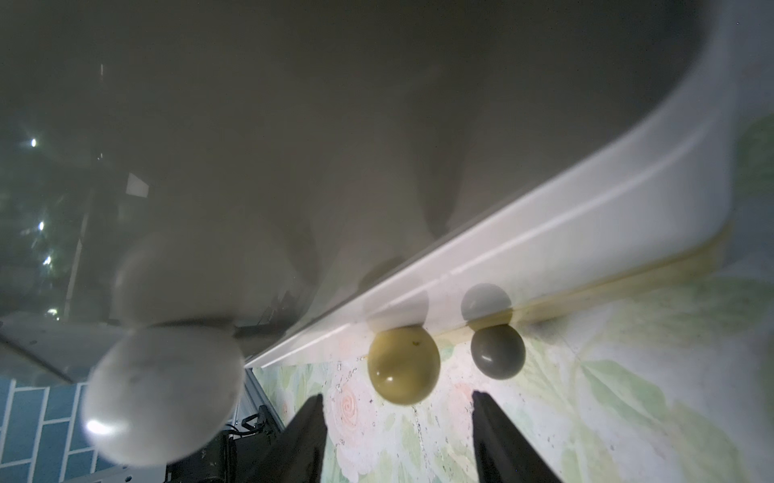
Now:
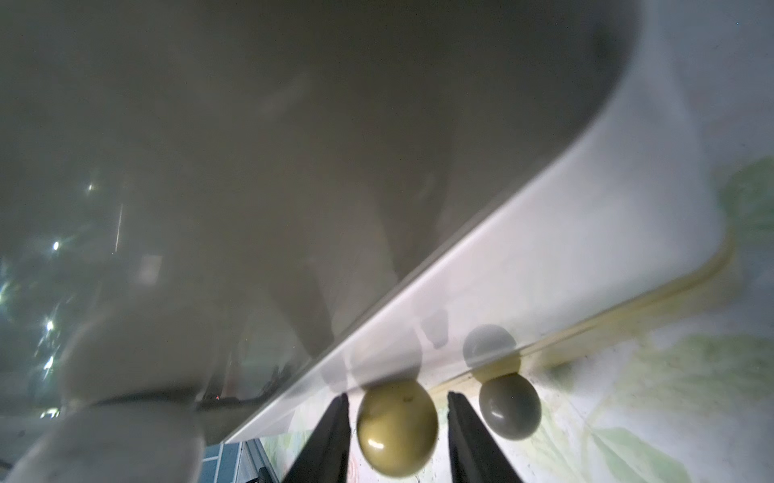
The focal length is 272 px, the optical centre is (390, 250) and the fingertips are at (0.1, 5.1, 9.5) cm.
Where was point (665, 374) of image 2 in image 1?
[655, 313]
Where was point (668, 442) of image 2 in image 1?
[649, 371]
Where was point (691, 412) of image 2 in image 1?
[674, 345]
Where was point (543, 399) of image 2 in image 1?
[528, 345]
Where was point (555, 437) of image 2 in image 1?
[547, 370]
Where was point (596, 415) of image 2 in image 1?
[587, 349]
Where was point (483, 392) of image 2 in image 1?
[475, 338]
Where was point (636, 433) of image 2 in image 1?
[622, 364]
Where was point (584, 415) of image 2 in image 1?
[576, 350]
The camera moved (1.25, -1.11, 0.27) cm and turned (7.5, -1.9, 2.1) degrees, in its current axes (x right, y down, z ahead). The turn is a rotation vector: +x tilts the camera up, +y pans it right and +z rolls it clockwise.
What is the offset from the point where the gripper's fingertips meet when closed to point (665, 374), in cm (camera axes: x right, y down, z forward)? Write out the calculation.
Same point in image 1: (655, 313)
Lens distortion: small, but non-square pixels can throw off triangulation
Depth ≈ 11.9 cm
Right of the camera ≈ 12.1 cm
Down from the camera ≈ 5.1 cm
From the fingertips = (right, down, depth) - fingertips = (12.1, 5.1, 11.9) - (0.1, 5.1, 9.5) = (12.0, 0.0, 2.4) cm
Would the fingertips close on that exact spot? no
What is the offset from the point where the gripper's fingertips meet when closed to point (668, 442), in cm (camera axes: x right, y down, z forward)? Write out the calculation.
Same point in image 1: (649, 371)
Lens distortion: small
Corrected for the turn = (649, 371) rotated by (-7.5, 1.9, -2.1) degrees = (692, 411)
Shift in y = 411 - 442 = -31 px
Pixels from centre = 411 - 250 = 161 px
Depth = (focal length * move down - pixels from centre * move ahead) / shift = (272 * (-1.11) - 161 * 0.27) / (-31) = (-301.92 - 43.47) / (-31) = -345.39 / (-31) = 11.1 cm
Right of the camera ≈ 11.4 cm
Down from the camera ≈ 7.3 cm
From the fingertips = (right, down, depth) - fingertips = (11.4, 7.3, 11.1) - (0.1, 5.1, 9.5) = (11.3, 2.2, 1.6) cm
Would the fingertips close on that exact spot? no
